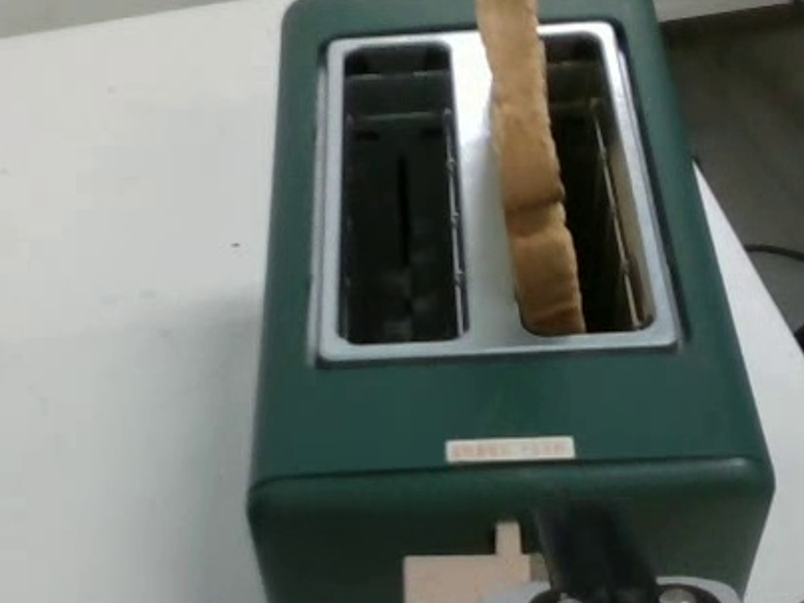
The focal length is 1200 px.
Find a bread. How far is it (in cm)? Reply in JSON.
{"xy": [529, 176], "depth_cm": 30.4}
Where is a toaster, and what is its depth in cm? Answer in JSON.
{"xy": [499, 436], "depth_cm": 29.7}
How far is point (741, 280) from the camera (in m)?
0.55
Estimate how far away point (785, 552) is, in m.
0.45
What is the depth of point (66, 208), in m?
0.61
